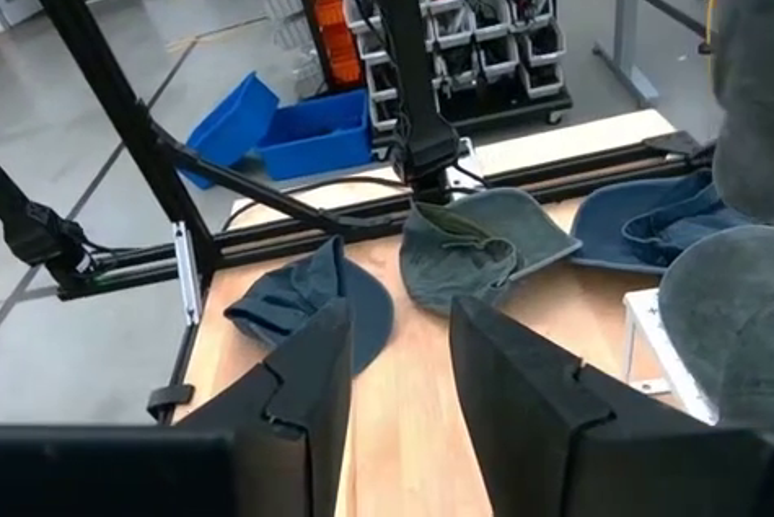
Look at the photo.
Right or left: which way to slide the gripper toward the stitched brim near (756, 263)? right
How far does the hand have to reach forward to get level with the stitched brim near (756, 263)? A rough figure will do. about 26 centimeters
